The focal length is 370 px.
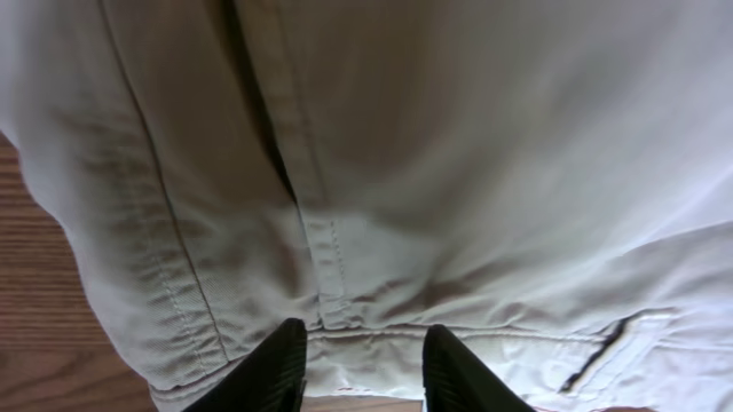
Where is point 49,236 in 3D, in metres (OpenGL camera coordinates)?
(-0.092, -0.008, -0.107)

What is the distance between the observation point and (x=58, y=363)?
14.0 centimetres

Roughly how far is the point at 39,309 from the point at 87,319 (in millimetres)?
15

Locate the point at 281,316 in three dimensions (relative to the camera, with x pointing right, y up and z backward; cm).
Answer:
(-2.6, -3.2, -10.9)

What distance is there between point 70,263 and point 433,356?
11.1 centimetres

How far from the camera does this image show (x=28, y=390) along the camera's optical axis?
0.489 ft

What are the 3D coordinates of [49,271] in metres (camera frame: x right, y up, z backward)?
(-0.099, -0.020, -0.114)

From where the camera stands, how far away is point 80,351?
5.38 inches

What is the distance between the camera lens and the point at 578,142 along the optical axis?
9.1 cm

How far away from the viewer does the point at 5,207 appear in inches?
3.99

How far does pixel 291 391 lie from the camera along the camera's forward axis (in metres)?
0.08

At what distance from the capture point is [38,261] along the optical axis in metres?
0.11

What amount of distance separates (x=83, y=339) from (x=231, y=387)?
0.361ft

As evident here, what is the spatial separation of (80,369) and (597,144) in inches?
7.56

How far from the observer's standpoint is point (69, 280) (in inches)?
4.59

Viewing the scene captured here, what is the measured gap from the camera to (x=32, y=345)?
0.13 metres
